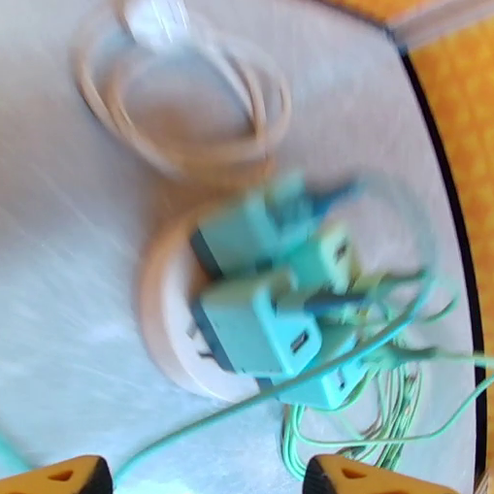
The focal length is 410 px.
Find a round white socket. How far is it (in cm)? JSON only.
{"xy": [174, 278], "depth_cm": 18.4}
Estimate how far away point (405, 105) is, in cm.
41.1
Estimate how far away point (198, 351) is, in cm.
18.7
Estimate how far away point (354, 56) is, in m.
0.36
